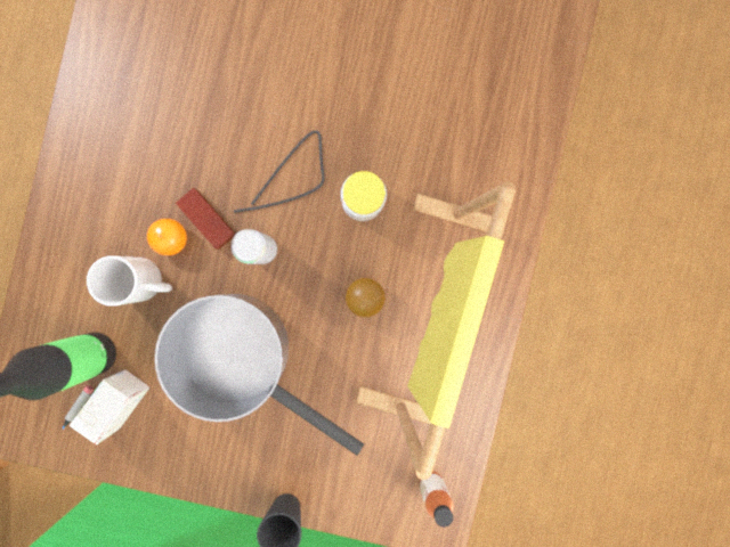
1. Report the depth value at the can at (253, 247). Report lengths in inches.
32.2 in
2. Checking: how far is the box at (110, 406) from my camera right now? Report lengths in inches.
33.9 in
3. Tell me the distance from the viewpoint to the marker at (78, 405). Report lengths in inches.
36.7 in
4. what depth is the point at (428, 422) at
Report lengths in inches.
37.5 in
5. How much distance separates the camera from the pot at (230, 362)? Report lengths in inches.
37.4 in
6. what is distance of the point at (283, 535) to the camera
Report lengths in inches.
36.0 in
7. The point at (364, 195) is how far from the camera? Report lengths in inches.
33.7 in
